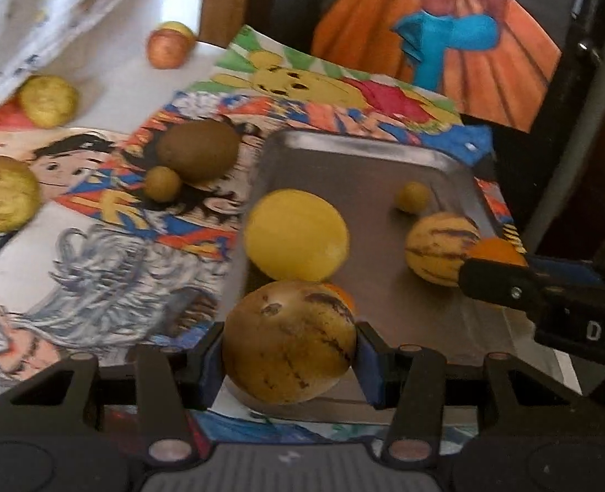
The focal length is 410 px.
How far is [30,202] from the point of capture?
223mm

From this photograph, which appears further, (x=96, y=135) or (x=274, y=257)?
(x=96, y=135)

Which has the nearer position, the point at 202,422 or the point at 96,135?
the point at 202,422

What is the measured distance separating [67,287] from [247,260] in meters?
0.11

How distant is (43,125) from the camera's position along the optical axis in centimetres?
33.3

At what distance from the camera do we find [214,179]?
1.074ft

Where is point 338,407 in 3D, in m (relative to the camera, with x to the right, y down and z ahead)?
(0.017, 0.076, 0.182)

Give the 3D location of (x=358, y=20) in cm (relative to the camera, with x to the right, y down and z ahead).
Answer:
(12.3, -48.0, 77.7)

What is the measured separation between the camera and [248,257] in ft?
0.81

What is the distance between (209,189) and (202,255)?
7.9 centimetres

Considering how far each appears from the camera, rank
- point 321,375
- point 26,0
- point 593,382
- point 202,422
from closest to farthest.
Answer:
1. point 321,375
2. point 202,422
3. point 26,0
4. point 593,382

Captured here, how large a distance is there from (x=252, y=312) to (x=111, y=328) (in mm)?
108

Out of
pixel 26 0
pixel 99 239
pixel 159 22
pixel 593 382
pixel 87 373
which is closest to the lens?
pixel 87 373

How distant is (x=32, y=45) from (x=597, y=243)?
106.9 centimetres

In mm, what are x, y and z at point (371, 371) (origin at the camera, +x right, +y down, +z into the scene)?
(20, 36, 113)

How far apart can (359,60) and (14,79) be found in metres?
0.72

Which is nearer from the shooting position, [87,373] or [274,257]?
[87,373]

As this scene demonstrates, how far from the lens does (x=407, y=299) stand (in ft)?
0.85

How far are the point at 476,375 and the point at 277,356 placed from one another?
2.42 inches

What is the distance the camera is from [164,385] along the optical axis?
82mm

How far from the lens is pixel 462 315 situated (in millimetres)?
256

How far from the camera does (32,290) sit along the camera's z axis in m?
0.20

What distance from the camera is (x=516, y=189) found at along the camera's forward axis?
41.31 inches
